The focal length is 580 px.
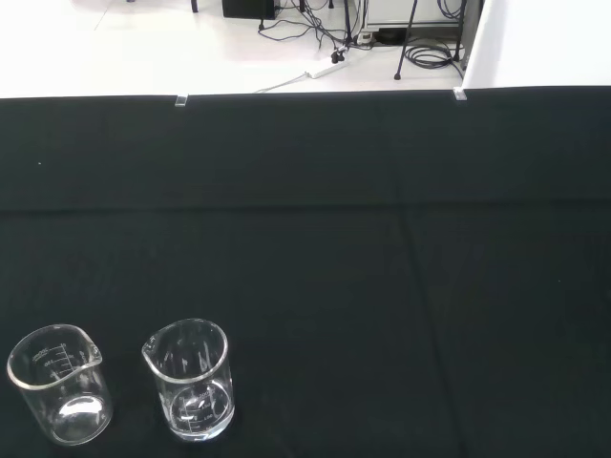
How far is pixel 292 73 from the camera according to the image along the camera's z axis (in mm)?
2768

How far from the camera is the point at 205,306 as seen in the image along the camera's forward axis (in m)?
0.664

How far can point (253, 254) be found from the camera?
732mm

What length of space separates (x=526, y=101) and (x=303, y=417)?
746mm

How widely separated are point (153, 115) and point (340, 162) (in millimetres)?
341

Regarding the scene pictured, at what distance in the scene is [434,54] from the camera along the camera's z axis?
9.710ft

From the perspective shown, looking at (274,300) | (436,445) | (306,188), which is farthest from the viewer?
(306,188)

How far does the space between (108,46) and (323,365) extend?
108.66 inches

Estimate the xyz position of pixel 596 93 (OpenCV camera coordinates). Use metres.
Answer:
(0.523, -0.250, 1.070)

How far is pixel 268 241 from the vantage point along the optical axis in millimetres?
750

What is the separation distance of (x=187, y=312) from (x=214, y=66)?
2348mm

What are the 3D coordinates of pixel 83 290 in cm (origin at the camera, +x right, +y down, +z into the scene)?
(-26.1, 7.1, 68.3)

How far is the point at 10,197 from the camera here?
2.680ft

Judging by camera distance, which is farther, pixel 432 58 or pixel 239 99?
pixel 432 58

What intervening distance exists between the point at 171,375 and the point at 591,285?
19.38 inches

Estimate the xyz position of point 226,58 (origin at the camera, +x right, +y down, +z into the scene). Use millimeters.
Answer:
(-400, -844, 2877)

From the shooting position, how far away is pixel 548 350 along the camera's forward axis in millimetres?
622

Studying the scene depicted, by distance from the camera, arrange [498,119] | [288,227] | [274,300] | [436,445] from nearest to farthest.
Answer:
[436,445] < [274,300] < [288,227] < [498,119]

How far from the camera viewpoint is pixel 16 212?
2.601ft

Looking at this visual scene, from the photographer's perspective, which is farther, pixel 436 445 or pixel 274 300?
pixel 274 300

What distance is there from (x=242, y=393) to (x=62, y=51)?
2.786m

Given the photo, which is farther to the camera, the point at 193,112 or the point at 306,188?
the point at 193,112

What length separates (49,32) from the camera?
3053mm
